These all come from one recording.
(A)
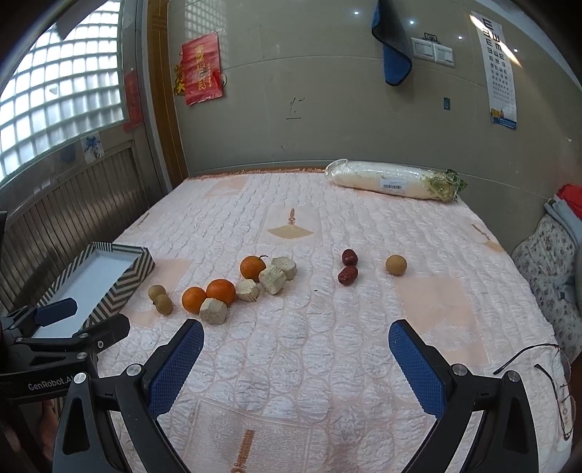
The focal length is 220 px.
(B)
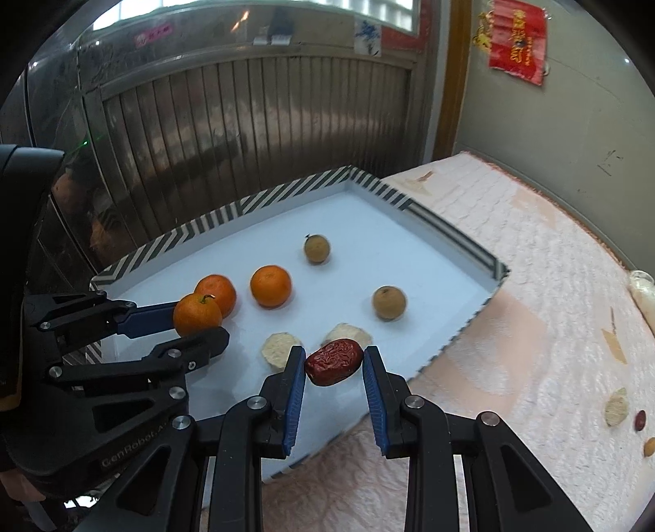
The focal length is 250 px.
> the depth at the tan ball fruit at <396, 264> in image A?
0.265 meters
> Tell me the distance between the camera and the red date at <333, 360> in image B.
0.114 meters
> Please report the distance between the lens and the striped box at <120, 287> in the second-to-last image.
0.250 meters
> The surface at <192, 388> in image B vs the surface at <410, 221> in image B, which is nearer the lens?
The surface at <192, 388> in image B
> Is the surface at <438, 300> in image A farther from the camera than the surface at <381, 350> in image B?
Yes
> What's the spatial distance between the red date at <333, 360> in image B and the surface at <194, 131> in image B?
0.326 meters
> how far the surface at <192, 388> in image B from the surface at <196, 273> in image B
0.113 meters
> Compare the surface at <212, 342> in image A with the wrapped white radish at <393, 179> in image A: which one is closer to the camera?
The surface at <212, 342> in image A
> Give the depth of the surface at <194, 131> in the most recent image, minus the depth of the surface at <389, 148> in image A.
-0.434 meters
